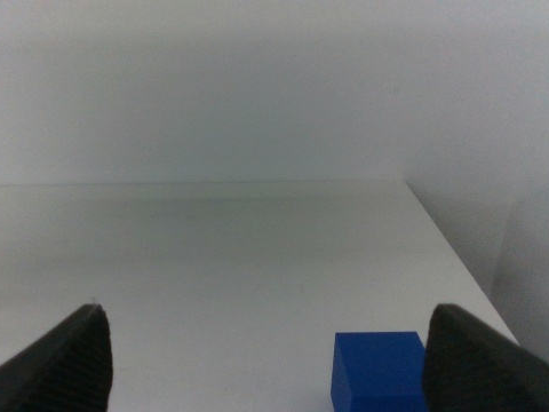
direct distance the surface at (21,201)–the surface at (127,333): 29.8 centimetres.
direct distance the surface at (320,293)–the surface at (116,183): 33.0 centimetres.
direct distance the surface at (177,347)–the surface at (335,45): 38.5 centimetres.
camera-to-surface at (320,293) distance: 44.9 centimetres.
